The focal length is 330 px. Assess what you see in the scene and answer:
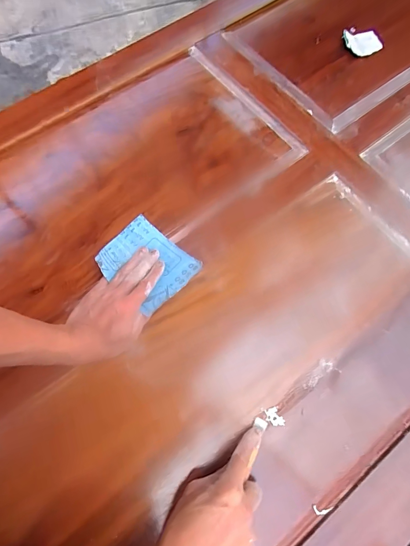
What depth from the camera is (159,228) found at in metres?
0.53

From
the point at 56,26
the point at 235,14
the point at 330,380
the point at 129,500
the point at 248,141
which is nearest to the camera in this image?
the point at 129,500

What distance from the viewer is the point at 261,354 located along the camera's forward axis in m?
0.46

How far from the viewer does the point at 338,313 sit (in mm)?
481

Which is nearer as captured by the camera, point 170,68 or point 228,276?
point 228,276

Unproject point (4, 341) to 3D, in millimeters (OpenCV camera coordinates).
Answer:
(-191, 66, 313)

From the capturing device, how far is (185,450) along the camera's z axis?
1.342 feet

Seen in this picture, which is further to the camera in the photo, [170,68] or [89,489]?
[170,68]

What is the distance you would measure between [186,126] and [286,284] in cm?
34.9

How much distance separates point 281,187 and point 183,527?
1.601 feet

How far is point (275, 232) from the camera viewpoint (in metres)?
0.53

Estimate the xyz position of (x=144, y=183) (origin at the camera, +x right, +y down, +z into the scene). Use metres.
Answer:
(-0.105, -0.156, 0.569)

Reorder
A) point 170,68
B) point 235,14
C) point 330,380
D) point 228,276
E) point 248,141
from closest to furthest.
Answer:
point 330,380 → point 228,276 → point 248,141 → point 170,68 → point 235,14

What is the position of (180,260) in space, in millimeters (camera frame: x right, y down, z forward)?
(-38, -20, 507)

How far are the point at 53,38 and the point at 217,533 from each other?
163.4 centimetres

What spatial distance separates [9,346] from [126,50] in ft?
2.11

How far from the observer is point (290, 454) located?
1.377ft

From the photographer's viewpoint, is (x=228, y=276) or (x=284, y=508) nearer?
(x=284, y=508)

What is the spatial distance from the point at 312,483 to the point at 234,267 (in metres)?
0.30

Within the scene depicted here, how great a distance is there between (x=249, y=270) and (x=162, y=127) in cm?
32.3

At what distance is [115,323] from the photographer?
432 mm

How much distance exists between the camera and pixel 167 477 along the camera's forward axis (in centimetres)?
39.1

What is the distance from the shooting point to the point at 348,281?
497mm
